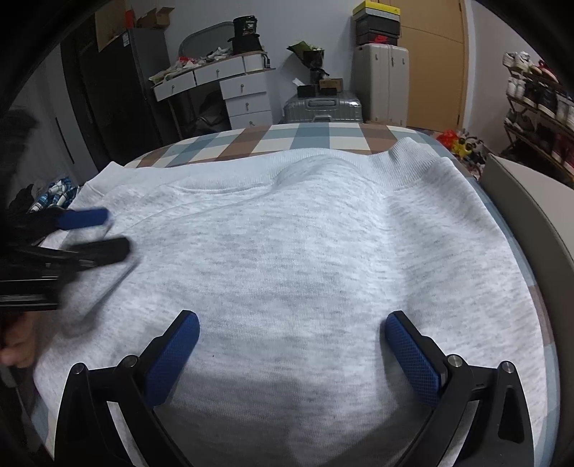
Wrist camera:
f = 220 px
**Question:** How far from the camera would you say the white drawer desk at pixel x=244, y=93 is? Tell me briefly.
**Answer:** It's 1.250 m away.

**Question:** What's nearer the camera in this picture, the surface at x=375, y=285 or the surface at x=262, y=91? Tell me briefly.
**Answer:** It looks like the surface at x=375, y=285 is nearer.

**Question:** Check whether the surface at x=266, y=385 lies at a greater depth than the surface at x=241, y=62.
**Answer:** no

**Question:** Of the surface at x=141, y=241 and the surface at x=172, y=320, which has the smaller depth? Tell me briefly.
**Answer:** I'd say the surface at x=172, y=320.

**Question:** Could you work out the distance between the surface at x=397, y=278 and the white drawer desk at pixel x=244, y=93? Tell me briefly.
**Answer:** Looks like 1.630 m.

**Question:** Estimate how far from the lens the surface at x=397, y=278 is. Tell me briefly.
**Answer:** 0.117 m, roughly.

